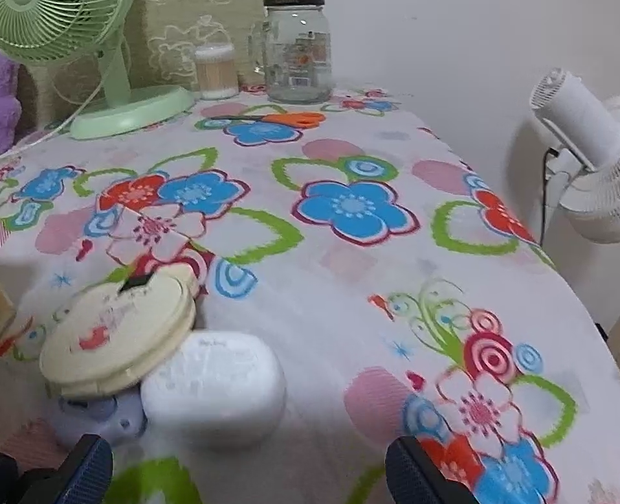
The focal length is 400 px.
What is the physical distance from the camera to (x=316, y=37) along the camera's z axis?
0.429 meters

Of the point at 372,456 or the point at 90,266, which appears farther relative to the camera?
the point at 90,266

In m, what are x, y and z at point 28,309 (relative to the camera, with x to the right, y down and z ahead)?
(-0.158, 0.026, 0.183)

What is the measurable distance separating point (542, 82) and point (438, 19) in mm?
189

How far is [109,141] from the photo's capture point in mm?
403

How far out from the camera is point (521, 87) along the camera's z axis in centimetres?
61.2

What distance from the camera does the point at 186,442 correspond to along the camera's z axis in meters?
0.126

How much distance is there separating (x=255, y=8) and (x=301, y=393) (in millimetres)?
564

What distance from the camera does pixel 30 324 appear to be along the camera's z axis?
0.173 metres

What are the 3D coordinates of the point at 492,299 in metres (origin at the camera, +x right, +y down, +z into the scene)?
(0.097, 0.021, 0.194)

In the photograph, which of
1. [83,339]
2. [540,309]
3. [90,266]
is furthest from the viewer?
[90,266]

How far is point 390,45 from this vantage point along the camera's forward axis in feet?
1.862

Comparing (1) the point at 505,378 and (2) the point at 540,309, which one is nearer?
(1) the point at 505,378

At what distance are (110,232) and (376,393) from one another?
0.195 m

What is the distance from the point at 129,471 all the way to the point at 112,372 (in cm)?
3.7

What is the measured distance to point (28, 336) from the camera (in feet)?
0.547

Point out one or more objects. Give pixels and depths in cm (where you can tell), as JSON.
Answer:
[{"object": "white case", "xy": [216, 396], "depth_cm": 12.3}, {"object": "white fan", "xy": [608, 162]}]

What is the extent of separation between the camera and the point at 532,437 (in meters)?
0.130
